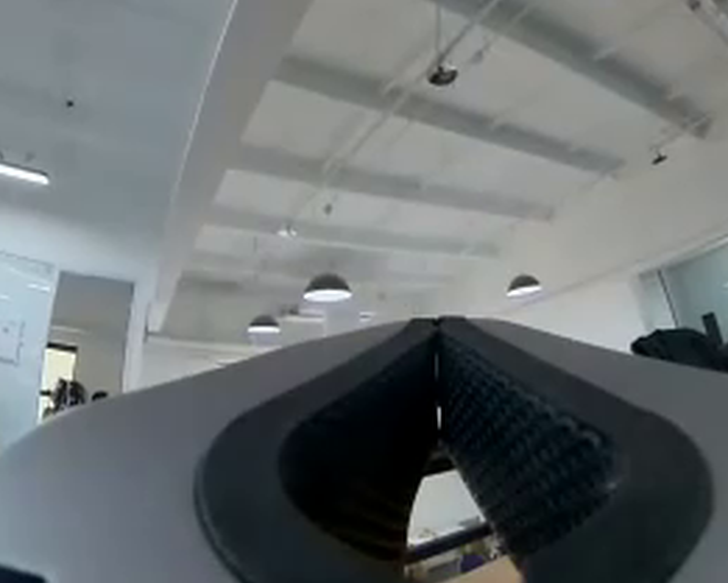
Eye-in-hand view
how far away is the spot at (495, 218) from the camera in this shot 6732 millimetres
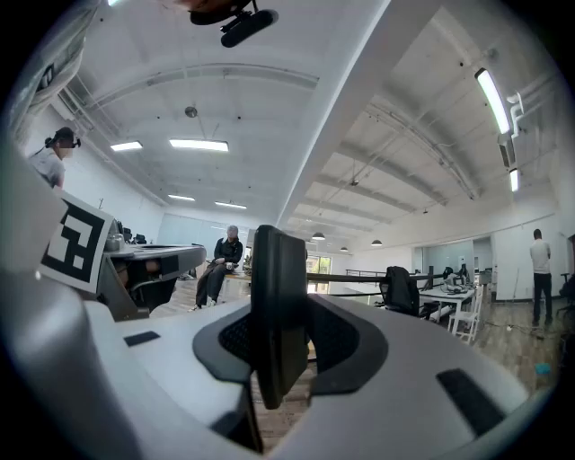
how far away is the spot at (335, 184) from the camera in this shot 4240 millimetres
